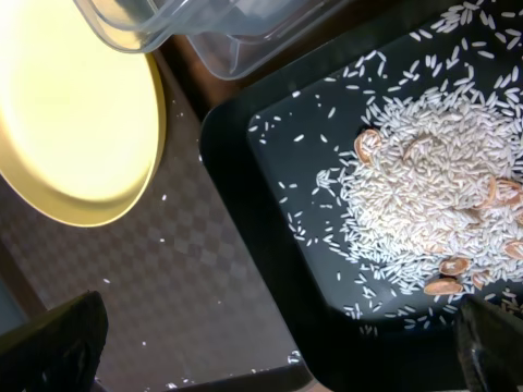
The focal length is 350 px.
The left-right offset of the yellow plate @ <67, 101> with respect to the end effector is 16.1 centimetres left.
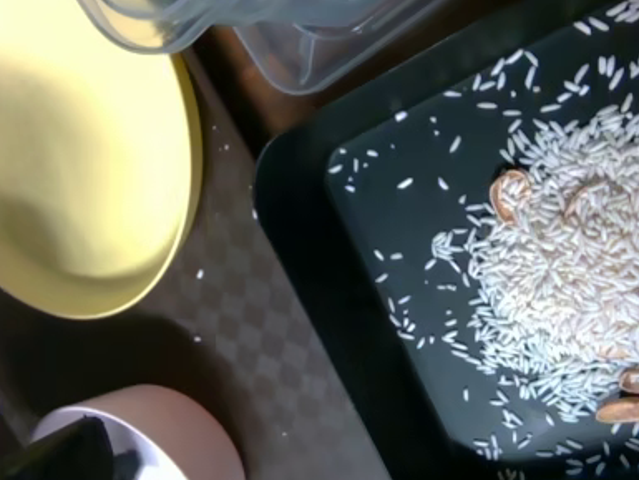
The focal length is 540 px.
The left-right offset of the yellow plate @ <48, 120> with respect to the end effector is 16.2 centimetres left.
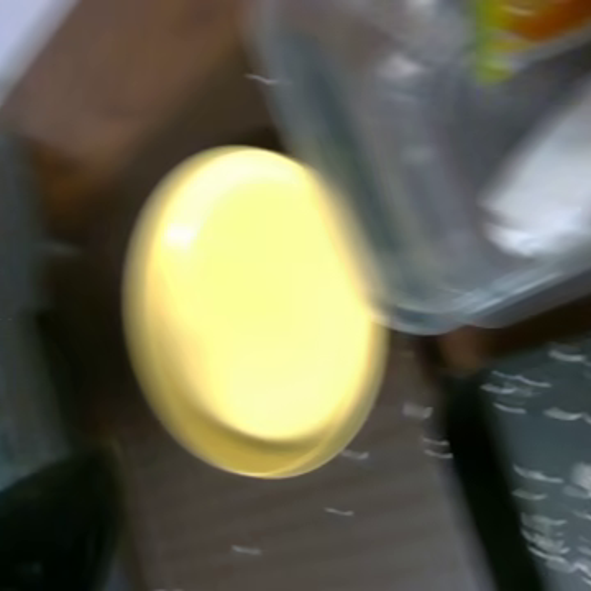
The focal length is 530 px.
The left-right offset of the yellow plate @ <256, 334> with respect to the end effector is 6.8 centimetres left.
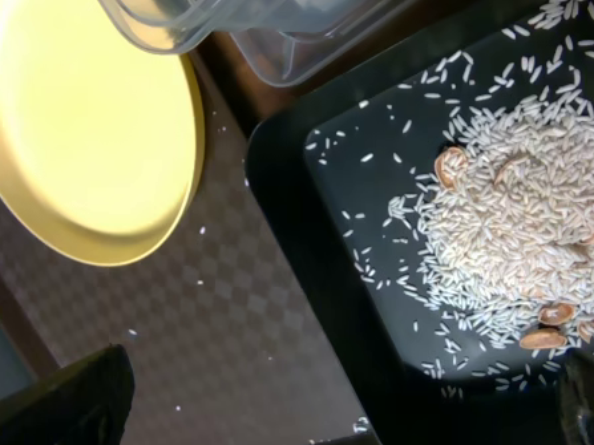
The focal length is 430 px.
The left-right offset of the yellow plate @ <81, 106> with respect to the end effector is 16.2 centimetres left.
